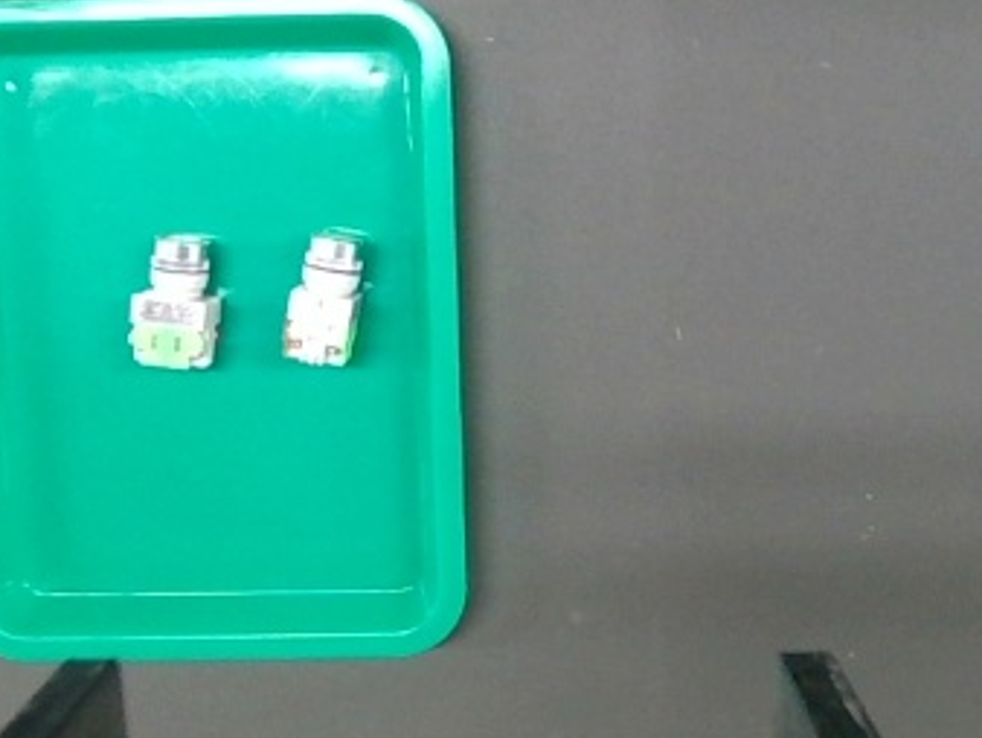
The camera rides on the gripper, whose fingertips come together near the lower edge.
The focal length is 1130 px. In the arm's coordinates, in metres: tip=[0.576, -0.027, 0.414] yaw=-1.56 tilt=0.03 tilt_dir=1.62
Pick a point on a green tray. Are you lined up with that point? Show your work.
Green tray: at (262, 504)
Going straight down, the gripper lands at: (528, 354)
Offset right in the image ≈ -0.141 m
Offset up in the image ≈ -0.077 m
Image right, in the arm's axes = (cos(yaw), sin(yaw)) = (cos(-1.56), sin(-1.56)) = (0.011, -1.000)
Image up, in the arm's axes = (-sin(yaw), cos(yaw)) = (1.000, 0.011)
Move = offset right * image right + offset up * image up = -0.141 * (0.011, -1.000) + (-0.077) * (1.000, 0.011) = (-0.079, 0.140) m
New position = tip + move = (0.576, -0.027) + (-0.079, 0.140) = (0.497, 0.113) m
Distance to move = sqrt((-0.079)^2 + 0.140^2) = 0.161 m
Lined up (within 0.02 m)? 0.161 >= 0.02, so no
